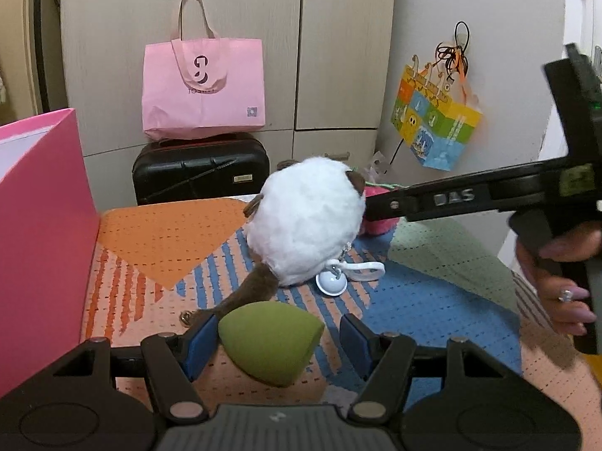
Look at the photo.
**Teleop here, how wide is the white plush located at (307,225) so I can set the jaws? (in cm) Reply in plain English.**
Measured across, the white plush located at (307,225) comes to 7.8 centimetres.

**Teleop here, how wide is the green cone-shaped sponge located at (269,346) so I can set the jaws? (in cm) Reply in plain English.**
Measured across, the green cone-shaped sponge located at (269,346) comes to 4.6 centimetres.

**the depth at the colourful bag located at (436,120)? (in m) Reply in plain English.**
The colourful bag located at (436,120) lies at roughly 0.649 metres from the camera.

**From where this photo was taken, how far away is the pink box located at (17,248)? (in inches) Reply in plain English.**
The range from the camera to the pink box located at (17,248) is 3.9 inches.

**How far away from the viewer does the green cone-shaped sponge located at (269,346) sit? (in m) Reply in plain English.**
Measured from the camera, the green cone-shaped sponge located at (269,346) is 0.136 metres away.

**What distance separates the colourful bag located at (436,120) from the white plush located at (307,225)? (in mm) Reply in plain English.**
Going straight from the colourful bag located at (436,120) to the white plush located at (307,225) covers 670 millimetres.

